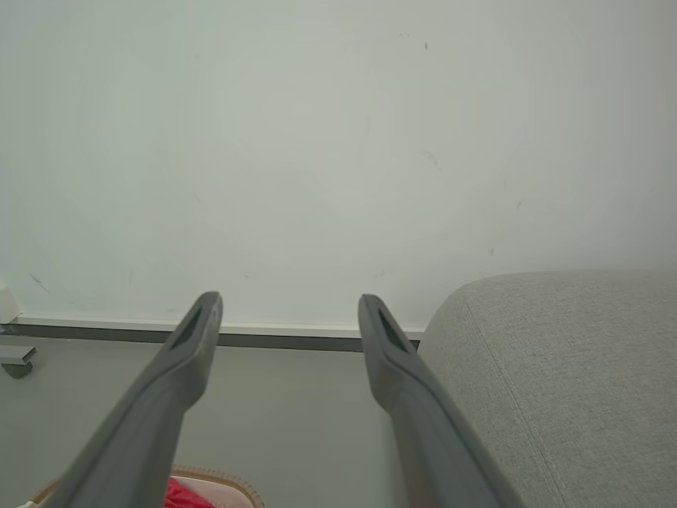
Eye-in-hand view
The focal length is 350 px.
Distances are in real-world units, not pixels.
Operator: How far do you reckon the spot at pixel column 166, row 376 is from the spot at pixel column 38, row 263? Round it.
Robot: Estimated: 95 centimetres.
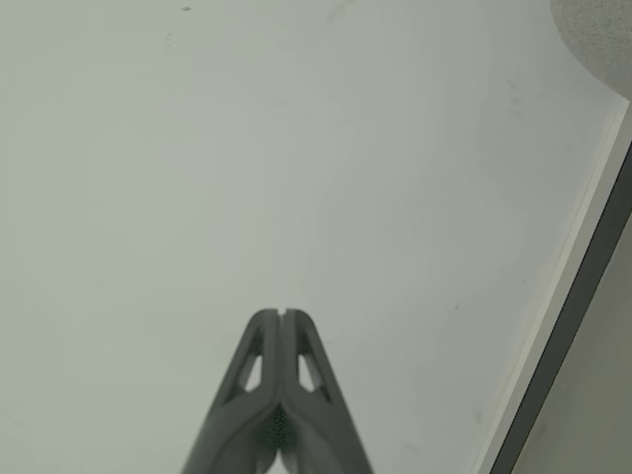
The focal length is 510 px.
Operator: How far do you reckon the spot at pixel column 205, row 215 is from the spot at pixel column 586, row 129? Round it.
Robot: Estimated: 49 centimetres.
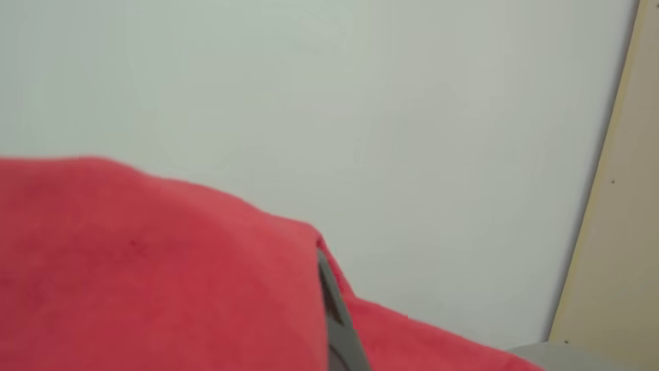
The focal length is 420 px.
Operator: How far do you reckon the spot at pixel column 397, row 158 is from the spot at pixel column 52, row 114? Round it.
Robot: Estimated: 57 centimetres.
